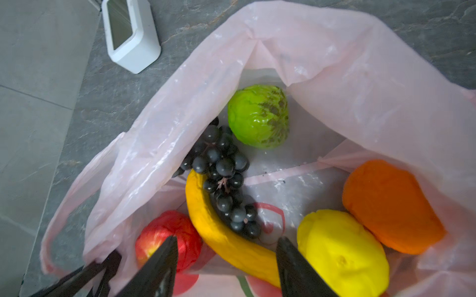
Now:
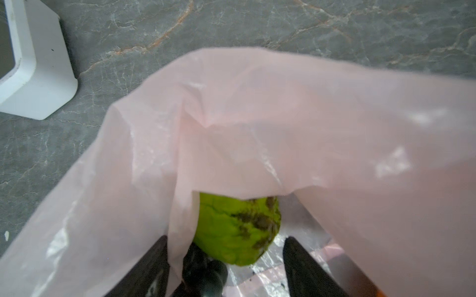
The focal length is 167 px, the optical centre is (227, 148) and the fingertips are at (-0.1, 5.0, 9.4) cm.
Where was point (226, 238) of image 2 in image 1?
[252, 120]
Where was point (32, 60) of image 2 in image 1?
[141, 30]
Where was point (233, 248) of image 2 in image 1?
[255, 125]
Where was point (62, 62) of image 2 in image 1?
[153, 34]
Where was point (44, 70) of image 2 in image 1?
[146, 38]
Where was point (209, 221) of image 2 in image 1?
[243, 106]
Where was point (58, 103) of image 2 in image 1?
[148, 62]
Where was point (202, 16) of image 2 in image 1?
[249, 0]
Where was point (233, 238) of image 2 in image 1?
[257, 116]
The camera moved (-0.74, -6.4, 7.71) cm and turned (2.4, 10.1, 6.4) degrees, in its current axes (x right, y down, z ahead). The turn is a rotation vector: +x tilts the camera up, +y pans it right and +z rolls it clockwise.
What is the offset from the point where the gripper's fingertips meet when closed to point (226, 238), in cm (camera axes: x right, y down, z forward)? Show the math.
Same point in image 1: (252, 120)
Lens distortion: small, but non-square pixels can throw off triangulation
Depth by eye: about 8.8 cm
Right of the camera: about 0.0 cm
Down from the camera: about 4.4 cm
Offset = (right, down, depth) - fingertips = (0.0, 4.4, 8.8) - (-0.1, 5.0, 9.4) = (0.1, -0.6, -0.6) cm
Would the fingertips close on that exact spot? yes
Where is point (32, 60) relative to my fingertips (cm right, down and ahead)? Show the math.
Same point in image 1: (141, 30)
Lens distortion: small
Corrected for the turn = (141, 30) rotated by (-2.4, -10.1, -6.4) degrees = (89, 39)
Disparity in x = 89 - 32 = 57 px
Pixels from centre = 89 - 227 = -138 px
Depth = (focal length * move right - pixels from centre * move ahead) / disparity = (167 * (-0.74) - (-138) * 7.71) / 57 = (-123.58 - (-1063.98)) / 57 = 940.4 / 57 = 16.5 cm
Right of the camera: about -19.3 cm
Down from the camera: about -8.2 cm
Offset = (right, down, depth) - fingertips = (-19.3, -8.2, 16.5) - (-0.1, 5.0, 9.4) = (-19.2, -13.2, 7.1) cm
Would the fingertips close on that exact spot? no
